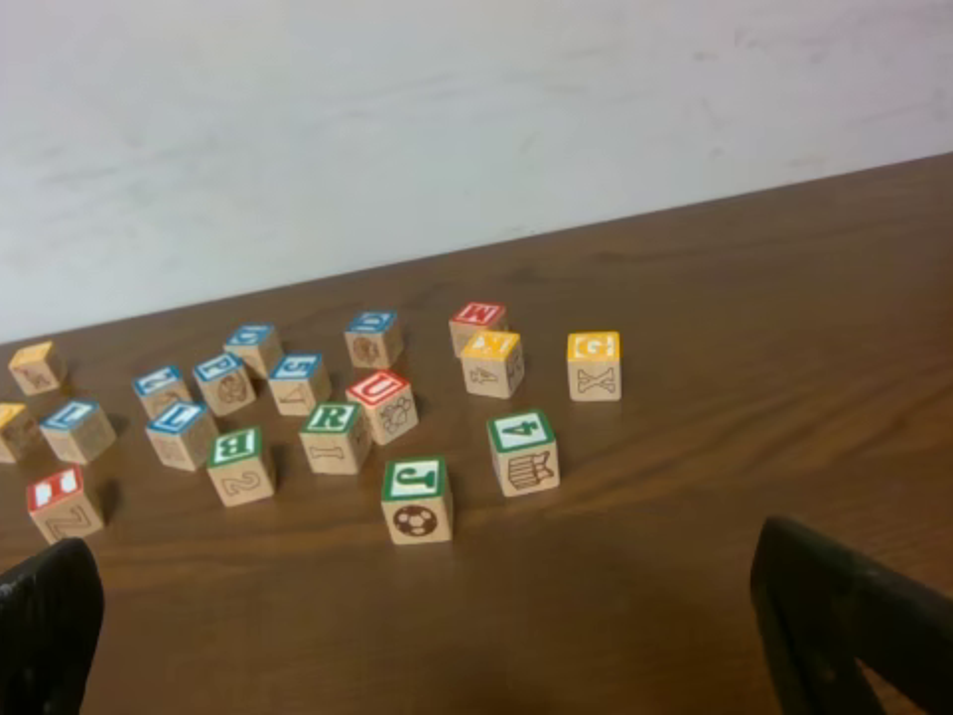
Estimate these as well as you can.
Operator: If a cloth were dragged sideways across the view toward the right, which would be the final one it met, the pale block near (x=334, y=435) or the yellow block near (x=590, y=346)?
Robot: The yellow block
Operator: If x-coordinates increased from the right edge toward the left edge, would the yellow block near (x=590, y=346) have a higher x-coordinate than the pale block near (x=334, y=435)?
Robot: No
